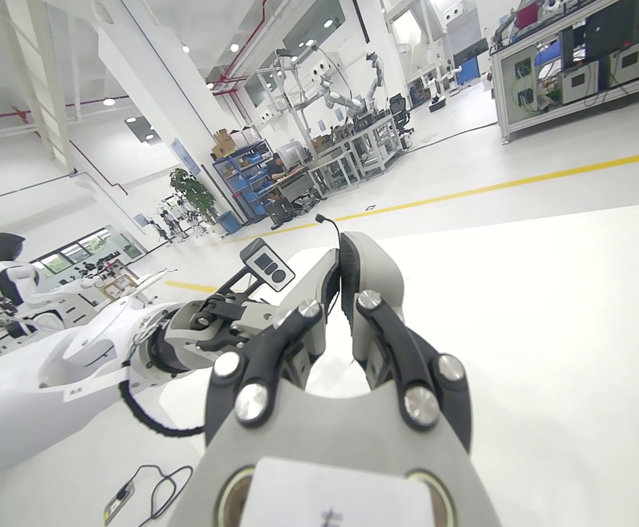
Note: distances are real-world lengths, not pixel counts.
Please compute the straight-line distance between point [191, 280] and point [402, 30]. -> 693.6 centimeters.
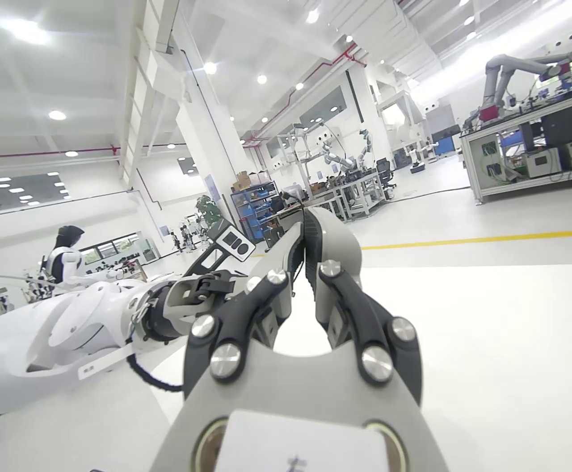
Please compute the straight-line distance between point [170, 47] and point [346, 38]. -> 409.0 centimeters.
